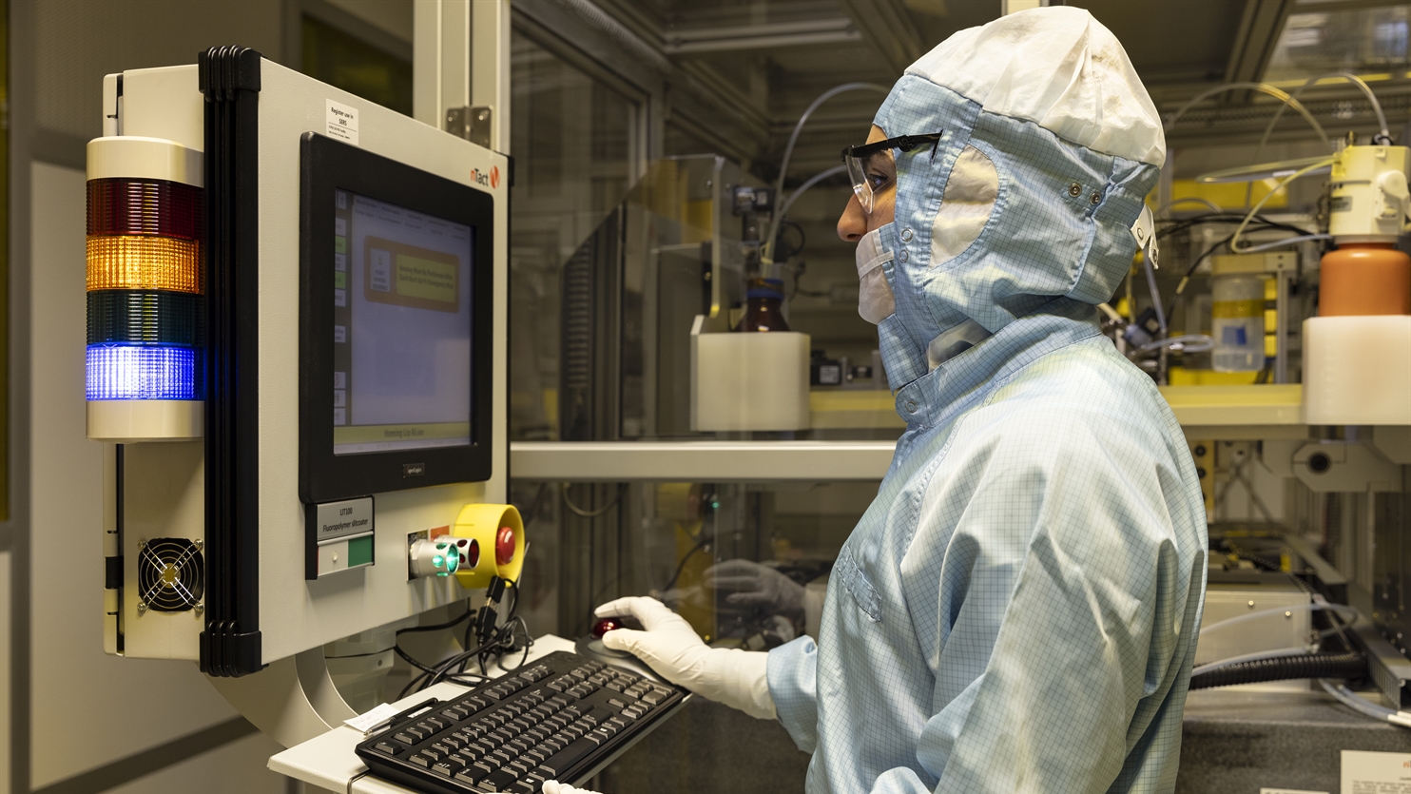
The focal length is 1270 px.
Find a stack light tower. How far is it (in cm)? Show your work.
Pixel: (144, 289)
Opposite edges: (144, 140), (144, 438)
Apparent size = 438 − 140 = 298 px
Actual size ≈ 27.6 cm
Depth = focal length × actual size ÷ apparent size = 1270 × 27.6 ÷ 298 = 117.6 cm
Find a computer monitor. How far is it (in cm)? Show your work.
Pixel: (390, 324)
Opposite edges: (384, 158), (398, 488)
Apparent size = √((398 − 384)² + (488 − 158)²) = 330 px
Actual size ≈ 36.6 cm
Depth = focal length × actual size ÷ apparent size = 1270 × 36.6 ÷ 330 = 140.9 cm
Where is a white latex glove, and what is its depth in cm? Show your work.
Pixel: (690, 656)
Opposite edges: (598, 607), (773, 703)
Apparent size = √((773 − 598)² + (703 − 607)²) = 200 px
Actual size ≈ 23.7 cm
Depth = focal length × actual size ÷ apparent size = 1270 × 23.7 ÷ 200 = 150.5 cm
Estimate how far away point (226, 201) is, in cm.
120.6
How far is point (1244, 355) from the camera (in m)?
1.921
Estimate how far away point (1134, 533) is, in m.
1.040
